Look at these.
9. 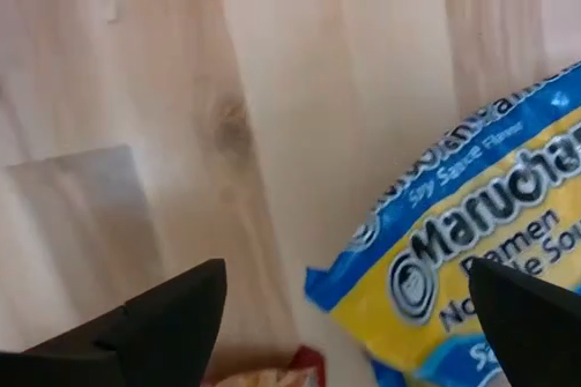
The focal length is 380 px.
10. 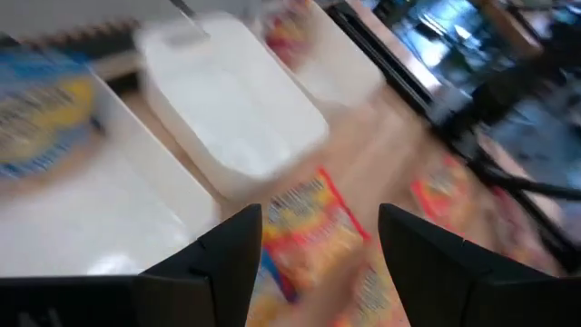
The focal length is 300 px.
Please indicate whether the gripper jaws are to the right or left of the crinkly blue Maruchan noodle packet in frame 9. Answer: Left.
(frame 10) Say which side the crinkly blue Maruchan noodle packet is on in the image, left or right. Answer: Left.
